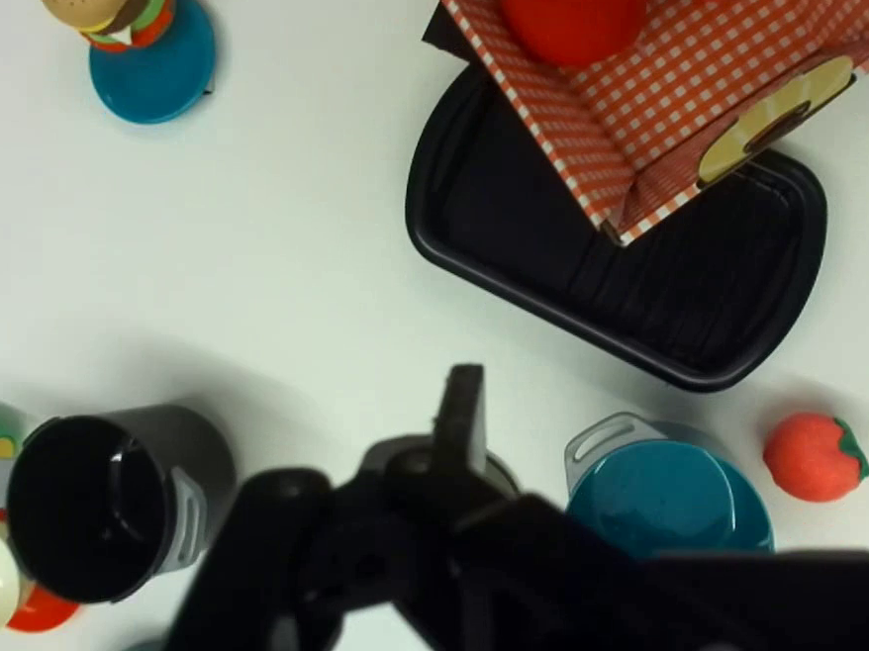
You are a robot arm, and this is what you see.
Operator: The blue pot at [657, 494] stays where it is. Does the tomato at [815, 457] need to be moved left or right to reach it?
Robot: left
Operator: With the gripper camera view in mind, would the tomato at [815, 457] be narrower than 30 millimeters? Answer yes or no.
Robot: no
